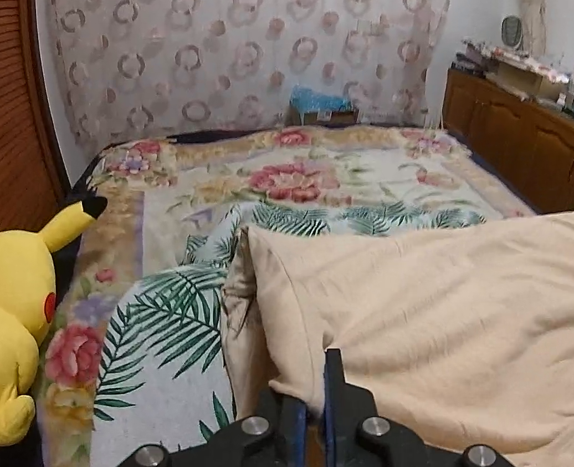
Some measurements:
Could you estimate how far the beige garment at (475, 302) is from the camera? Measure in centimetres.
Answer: 21.4 centimetres
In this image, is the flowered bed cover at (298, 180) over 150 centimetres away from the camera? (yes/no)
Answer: no
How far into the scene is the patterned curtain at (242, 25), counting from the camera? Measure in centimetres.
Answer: 156.0 centimetres
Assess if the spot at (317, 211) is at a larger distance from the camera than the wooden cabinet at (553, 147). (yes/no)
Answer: no
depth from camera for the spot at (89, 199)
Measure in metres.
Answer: 0.577 metres
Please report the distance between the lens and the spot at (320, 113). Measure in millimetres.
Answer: 1745 millimetres
